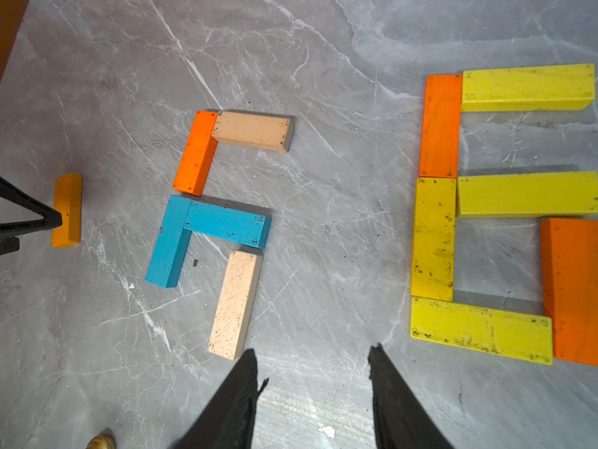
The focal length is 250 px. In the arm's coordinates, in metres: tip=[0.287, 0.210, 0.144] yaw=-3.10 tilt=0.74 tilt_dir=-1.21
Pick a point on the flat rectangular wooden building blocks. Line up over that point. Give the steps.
Flat rectangular wooden building blocks: at (530, 195)
Where the gripper would land: (357, 318)
Error right in the picture ~ 0.134 m
Error up in the picture ~ 0.088 m
Picture right, in the arm's axes = (cos(yaw), sin(yaw)) = (cos(-3.10), sin(-3.10)) = (-0.999, -0.042)
Picture up, in the arm's axes = (-sin(yaw), cos(yaw)) = (0.042, -0.999)
Move = error right * picture right + error up * picture up = 0.134 * (-0.999, -0.042) + 0.088 * (0.042, -0.999) = (-0.130, -0.094) m
Target = tip + move = (0.287, 0.210) + (-0.130, -0.094) = (0.157, 0.116) m
Length of the move = sqrt((-0.130)**2 + (-0.094)**2) = 0.160 m
Lined up before the move (within 0.02 m)? 0.160 >= 0.02, so no
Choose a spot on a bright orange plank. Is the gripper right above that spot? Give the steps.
Bright orange plank: at (196, 152)
Where the gripper would land: (357, 318)
Error right in the picture ~ -0.169 m
Error up in the picture ~ 0.158 m
Picture right, in the arm's axes = (cos(yaw), sin(yaw)) = (cos(-3.10), sin(-3.10)) = (-0.999, -0.042)
Picture up, in the arm's axes = (-sin(yaw), cos(yaw)) = (0.042, -0.999)
Move = error right * picture right + error up * picture up = -0.169 * (-0.999, -0.042) + 0.158 * (0.042, -0.999) = (0.175, -0.151) m
Target = tip + move = (0.287, 0.210) + (0.175, -0.151) = (0.462, 0.059) m
Length of the move = sqrt(0.175**2 + (-0.151)**2) = 0.231 m
Lined up (within 0.02 m)? 0.231 >= 0.02, so no
